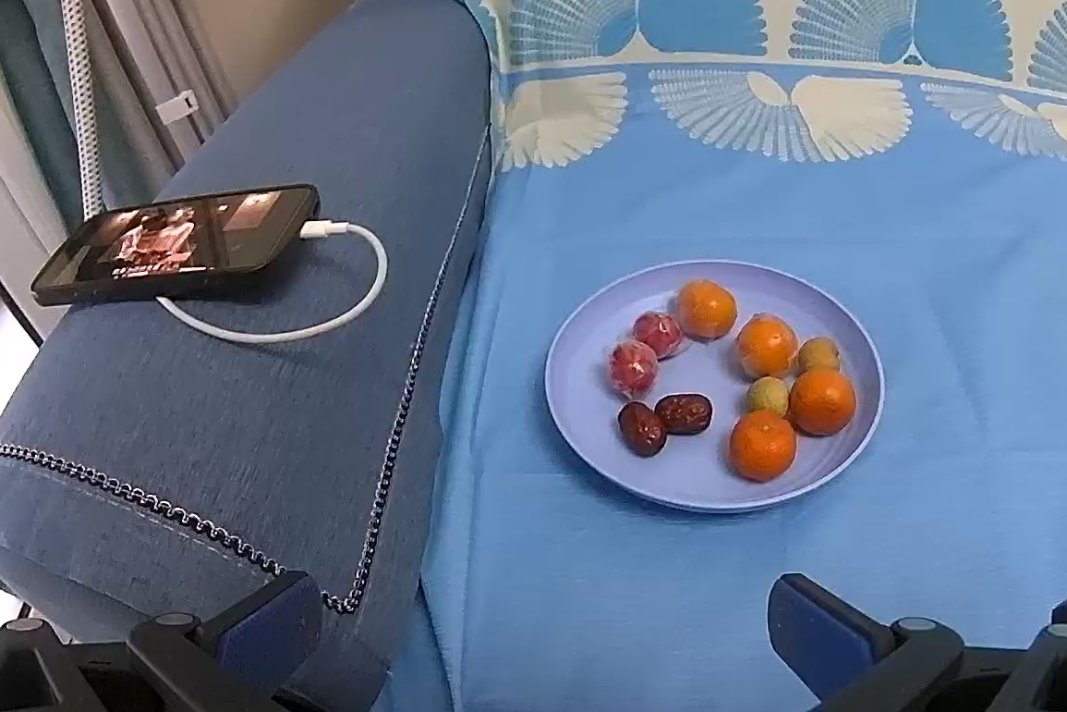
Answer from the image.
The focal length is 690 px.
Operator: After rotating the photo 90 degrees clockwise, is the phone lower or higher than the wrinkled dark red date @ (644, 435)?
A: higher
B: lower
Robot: A
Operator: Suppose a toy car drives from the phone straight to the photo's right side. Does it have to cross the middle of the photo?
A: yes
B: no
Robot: A
